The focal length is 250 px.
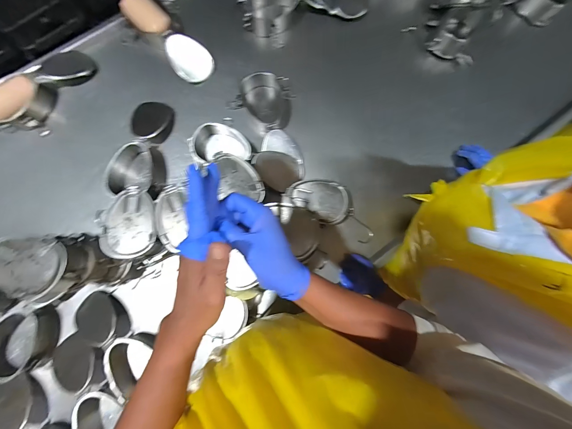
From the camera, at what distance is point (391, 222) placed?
731 millimetres

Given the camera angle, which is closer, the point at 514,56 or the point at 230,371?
the point at 230,371

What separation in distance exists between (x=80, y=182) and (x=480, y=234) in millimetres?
1090

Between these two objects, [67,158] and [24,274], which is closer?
[24,274]

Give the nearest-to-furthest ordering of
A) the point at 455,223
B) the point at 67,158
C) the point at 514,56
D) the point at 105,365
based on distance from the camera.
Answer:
the point at 455,223
the point at 105,365
the point at 514,56
the point at 67,158

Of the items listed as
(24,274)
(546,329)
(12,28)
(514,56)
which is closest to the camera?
(546,329)

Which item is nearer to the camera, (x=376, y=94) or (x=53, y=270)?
(x=53, y=270)

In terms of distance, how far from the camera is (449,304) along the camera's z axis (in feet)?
1.404

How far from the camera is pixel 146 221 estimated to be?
59.9 centimetres

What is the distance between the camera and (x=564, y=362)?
0.289m

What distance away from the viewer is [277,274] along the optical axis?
0.314 m

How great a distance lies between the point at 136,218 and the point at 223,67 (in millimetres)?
543

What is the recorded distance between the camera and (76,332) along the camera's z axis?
673 millimetres

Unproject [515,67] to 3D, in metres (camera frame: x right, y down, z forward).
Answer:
(0.667, -0.428, 0.729)

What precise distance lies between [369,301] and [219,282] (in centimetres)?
21.6

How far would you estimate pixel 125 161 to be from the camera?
0.714 m

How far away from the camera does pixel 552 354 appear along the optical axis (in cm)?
30.0

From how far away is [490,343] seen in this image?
0.364 metres

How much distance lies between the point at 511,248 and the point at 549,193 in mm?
96

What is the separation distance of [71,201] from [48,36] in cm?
96.6

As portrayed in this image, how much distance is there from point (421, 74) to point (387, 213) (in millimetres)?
512

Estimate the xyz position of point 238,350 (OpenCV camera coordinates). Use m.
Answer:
(-0.068, 0.194, 0.358)

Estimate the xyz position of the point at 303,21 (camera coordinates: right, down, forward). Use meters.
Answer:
(0.057, -0.632, 0.823)
